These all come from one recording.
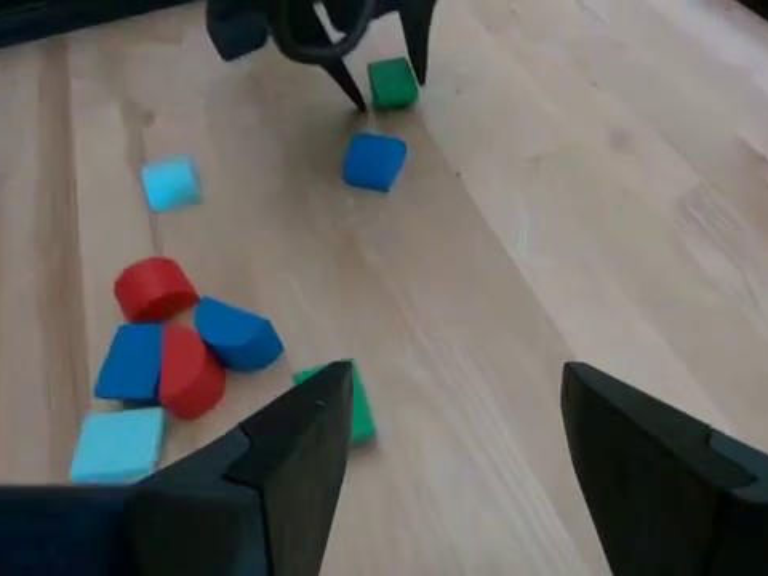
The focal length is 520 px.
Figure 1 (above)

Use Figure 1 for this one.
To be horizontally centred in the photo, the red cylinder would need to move right.
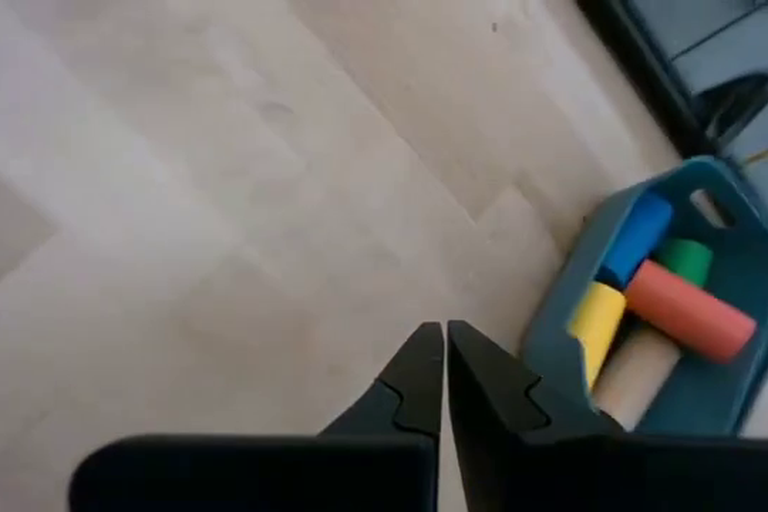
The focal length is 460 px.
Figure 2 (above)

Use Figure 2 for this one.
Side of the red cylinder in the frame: right.
